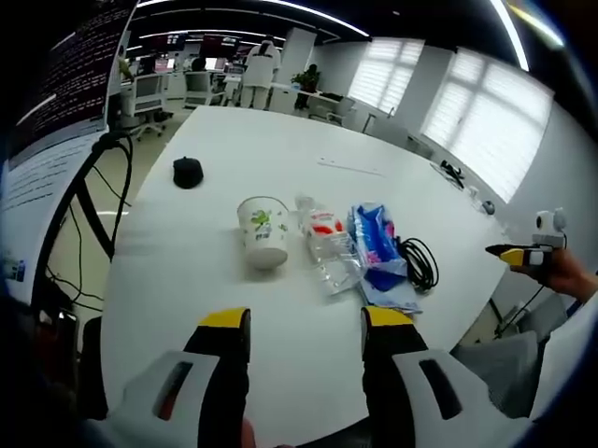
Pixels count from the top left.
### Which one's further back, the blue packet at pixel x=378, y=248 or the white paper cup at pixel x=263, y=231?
The more distant is the blue packet.

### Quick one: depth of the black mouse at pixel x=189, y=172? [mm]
Somewhere near 321mm.

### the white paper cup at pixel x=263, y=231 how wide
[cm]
Best guess: 6cm.

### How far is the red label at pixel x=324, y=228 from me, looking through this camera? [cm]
Its depth is about 28cm.

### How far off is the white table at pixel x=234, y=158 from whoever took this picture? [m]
Estimated at 0.46m.

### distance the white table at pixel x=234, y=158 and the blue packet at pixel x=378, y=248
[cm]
I get 39cm.

